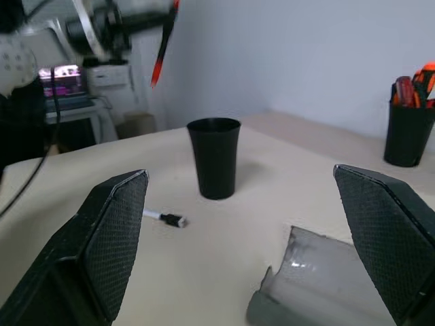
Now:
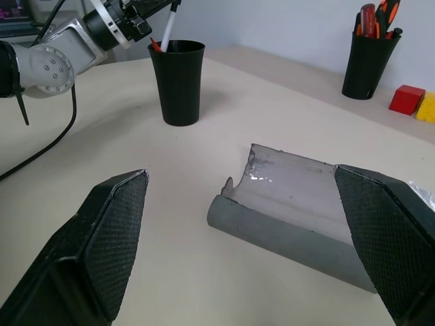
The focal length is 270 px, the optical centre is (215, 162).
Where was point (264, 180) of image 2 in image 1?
[306, 267]
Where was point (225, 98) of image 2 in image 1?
[261, 169]
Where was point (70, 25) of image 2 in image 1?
moved
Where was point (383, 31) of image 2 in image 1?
[422, 100]
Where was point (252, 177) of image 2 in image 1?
[293, 264]
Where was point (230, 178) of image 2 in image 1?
[270, 267]
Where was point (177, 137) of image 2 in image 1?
[213, 213]
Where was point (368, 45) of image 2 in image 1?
[407, 115]
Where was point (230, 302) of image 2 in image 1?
out of view
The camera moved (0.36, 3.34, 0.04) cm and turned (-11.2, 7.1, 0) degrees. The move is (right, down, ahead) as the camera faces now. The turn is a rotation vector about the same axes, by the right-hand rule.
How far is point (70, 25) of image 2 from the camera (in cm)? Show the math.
Same point in image 1: it moved, so can't triangulate
Depth by eye ≈ 31.9 cm
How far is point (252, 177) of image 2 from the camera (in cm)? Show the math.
Same point in image 1: (293, 264)
Lens distortion: small
With the camera's turn undone = (293, 264) rotated by (11.2, -7.1, 0) degrees = (255, 205)
Parallax in y = 205 - 177 = 28 px
Pixels from centre = 205 - 162 = 43 px
Depth = (focal length × move down - pixels from centre × move ahead) / parallax = (270 × 3.34 - 43 × 0.04) / 28 = (901.8 - 1.72) / 28 = 900.08 / 28 = 32.1 cm
